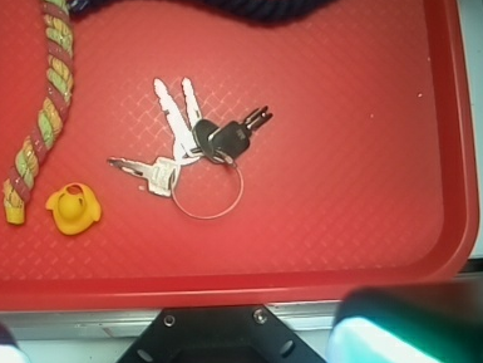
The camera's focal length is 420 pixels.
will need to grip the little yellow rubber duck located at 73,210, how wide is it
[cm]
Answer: Maybe 3.3 cm.
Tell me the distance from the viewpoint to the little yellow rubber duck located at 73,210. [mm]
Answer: Somewhere near 281 mm.
